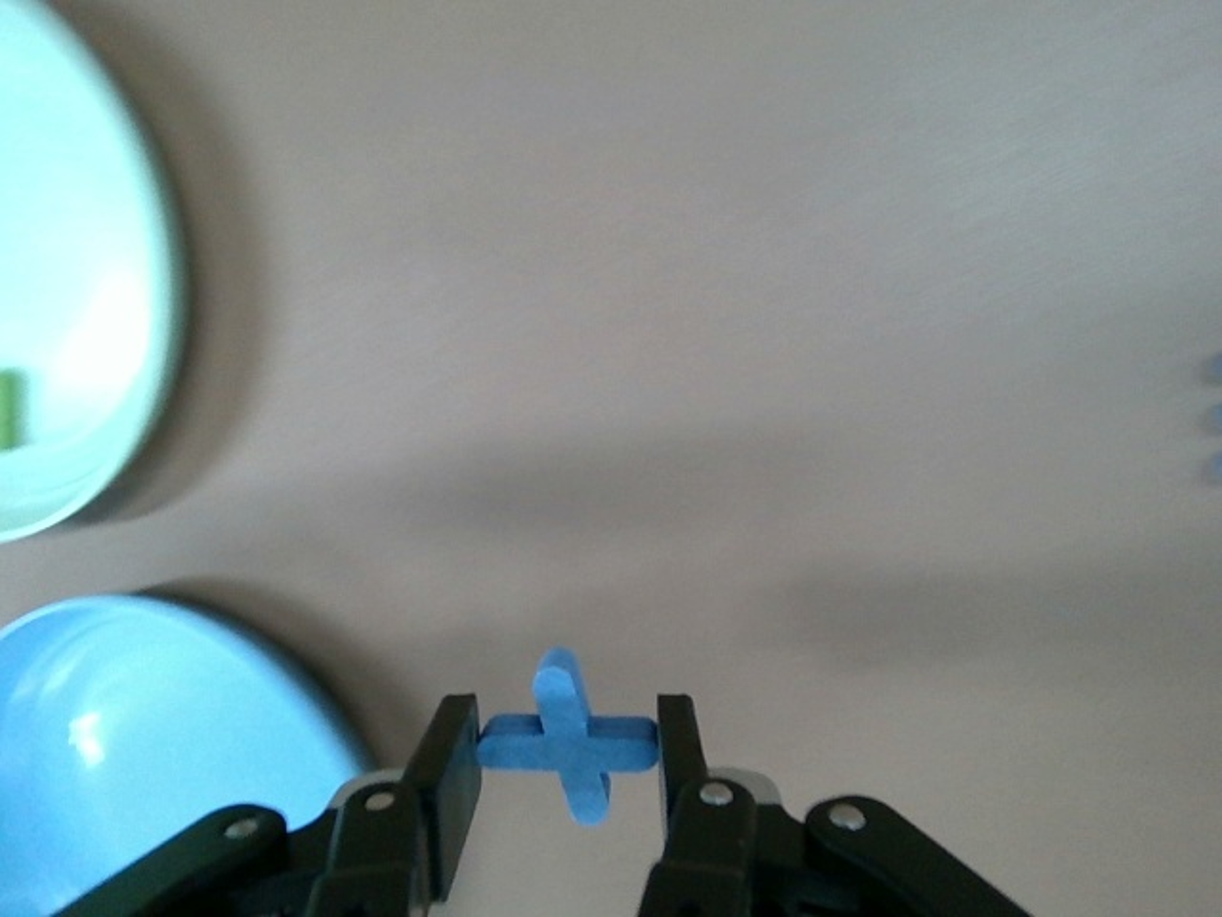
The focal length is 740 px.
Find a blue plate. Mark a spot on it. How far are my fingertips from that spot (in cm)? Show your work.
Where the fingertips would meet: at (566, 730), depth ≈ 16.4 cm
Blue plate: at (90, 247), depth ≈ 27.0 cm
Forward = object depth − fingertip depth = 27.0 − 16.4 = 10.6 cm
Right of the fingertips ≈ -18.3 cm
Down from the fingertips ≈ -13.9 cm
Straight-line distance = √(forward² + right² + down²) = √(10.6² + (-18.3)² + (-13.9)²) = 25.3 cm
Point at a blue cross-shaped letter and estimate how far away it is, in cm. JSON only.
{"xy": [583, 746], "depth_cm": 14.6}
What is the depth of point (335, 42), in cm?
23.8
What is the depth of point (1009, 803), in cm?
23.2
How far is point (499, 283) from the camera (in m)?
0.240
